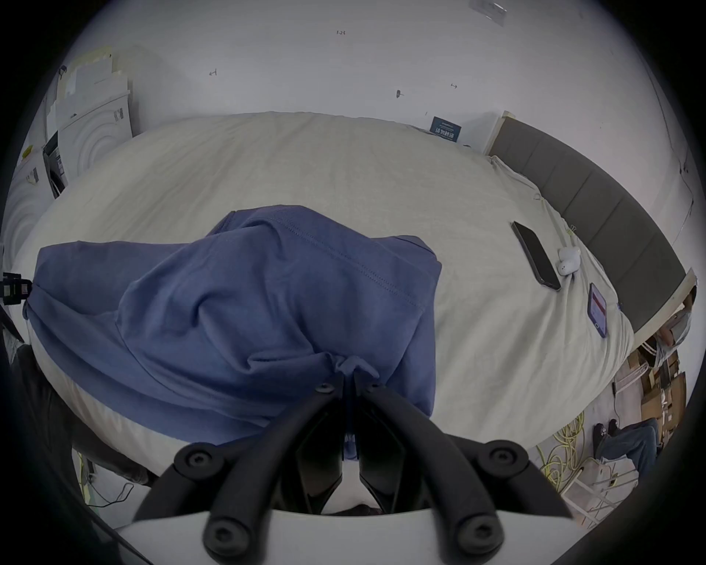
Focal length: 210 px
Input: Would you say the point at (207,366) is behind the point at (244,277), depth-wise, from the camera's view?
A. No
B. Yes
Output: A.
Input: Can you tell me whether the point at (453,281) or the point at (377,287) is closer to the camera?
A. the point at (377,287)
B. the point at (453,281)
Output: A.
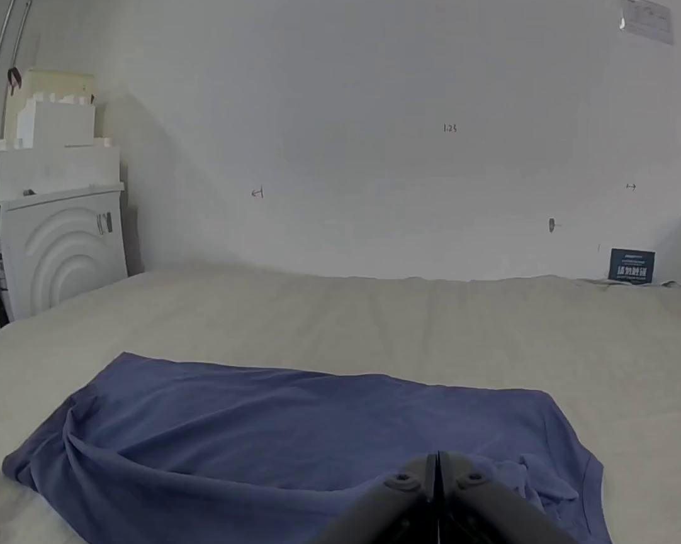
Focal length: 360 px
Input: Would you say the point at (631,241) is behind the point at (262,81), depth-wise, from the camera's view?
A. Yes
B. No
Output: B.
Input: Can you tell me whether the point at (345,124) or the point at (234,263) is closer to the camera?
A. the point at (345,124)
B. the point at (234,263)
Output: A.
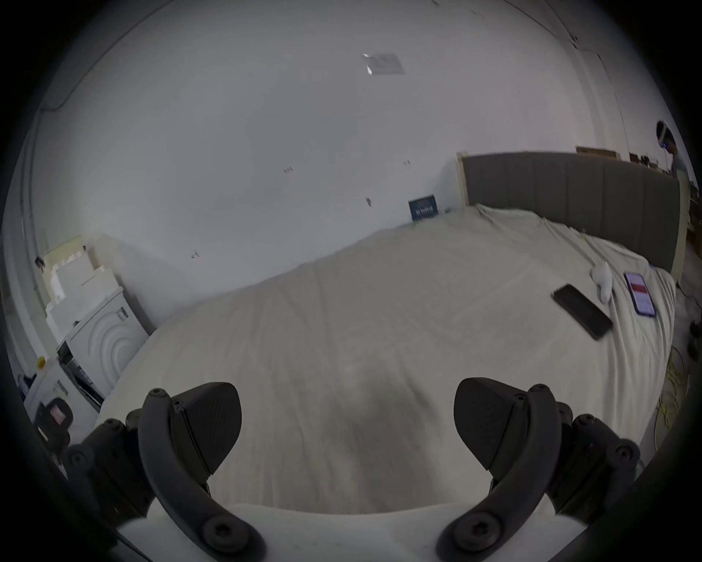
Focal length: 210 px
Input: Would you say the point at (249,227) is behind the point at (479,351), depth-wise, from the camera's view?
A. Yes
B. No
Output: A.
Input: Can you tell me whether the point at (286,286) or the point at (391,400) is closer to the camera?
A. the point at (391,400)
B. the point at (286,286)
Output: A.
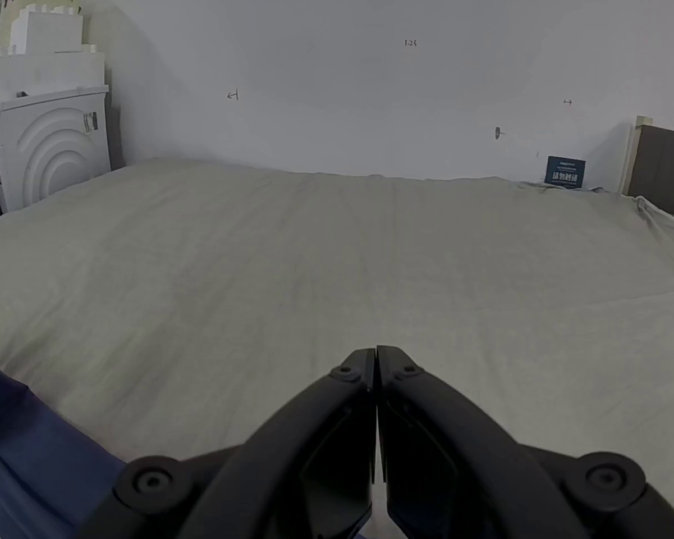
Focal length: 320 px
Input: Would you say the point at (105,227) is behind the point at (525,436), depth-wise, from the camera's view?
A. Yes
B. No
Output: A.
Input: Can you tell me whether the point at (337,102) or the point at (168,143) is closer to the camera?
A. the point at (168,143)
B. the point at (337,102)
Output: B.
